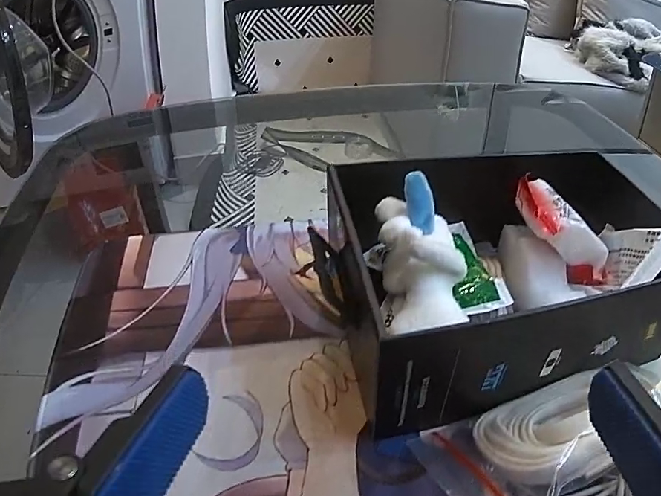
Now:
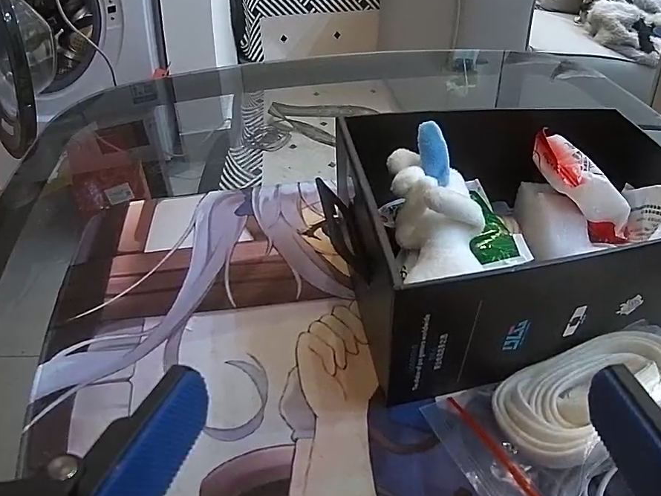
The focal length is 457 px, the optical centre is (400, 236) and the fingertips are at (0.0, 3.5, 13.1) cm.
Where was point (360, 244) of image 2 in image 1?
[349, 289]
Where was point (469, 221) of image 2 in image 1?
[452, 268]
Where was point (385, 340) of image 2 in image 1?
[372, 381]
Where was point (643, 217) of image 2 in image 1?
[620, 260]
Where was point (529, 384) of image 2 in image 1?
[507, 416]
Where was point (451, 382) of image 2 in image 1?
[434, 418]
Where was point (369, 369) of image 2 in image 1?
[358, 405]
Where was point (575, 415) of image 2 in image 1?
[550, 436]
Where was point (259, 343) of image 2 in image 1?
[254, 379]
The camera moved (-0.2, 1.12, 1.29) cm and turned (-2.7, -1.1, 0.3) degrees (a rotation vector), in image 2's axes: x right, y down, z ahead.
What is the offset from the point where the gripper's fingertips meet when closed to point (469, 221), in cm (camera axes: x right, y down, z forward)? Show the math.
Match in image 1: (452, 268)
Lens distortion: small
Without the rotation = (452, 268) rotated by (2.7, 1.1, -0.3) degrees = (461, 246)
Shift in y = 246 - 221 = 25 px
Pixels from centre = 246 - 236 = 10 px
Depth = (focal length · move down - pixels from centre · move ahead) / shift = (457 · 1.12 - 10 · 1.29) / 25 = (511.84 - 12.9) / 25 = 498.94 / 25 = 20.0 cm
Right of the camera = (x - centre x) · depth / focal length = (469 - 400) · 20.0 / 457 = 3.0 cm
Down from the camera = (y - centre y) · depth / focal length = (221 - 236) · 20.0 / 457 = -0.7 cm
From the fingertips = (right, down, depth) - fingertips = (3.0, -0.7, 20.0) - (0.0, 3.5, 13.1) = (3.0, -4.2, 6.9) cm
Between the fingers? no
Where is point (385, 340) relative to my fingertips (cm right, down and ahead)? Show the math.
Match in image 1: (372, 381)
Lens distortion: too large to triangulate
Depth by eye ≈ 16.0 cm
Right of the camera = (x - centre x) · depth / focal length = (385 - 400) · 16.0 / 457 = -0.5 cm
Down from the camera = (y - centre y) · depth / focal length = (340 - 236) · 16.0 / 457 = 3.6 cm
From the fingertips = (right, down, depth) - fingertips = (-0.5, 3.6, 16.0) - (0.0, 3.5, 13.1) = (-0.5, 0.1, 2.9) cm
Between the fingers? no
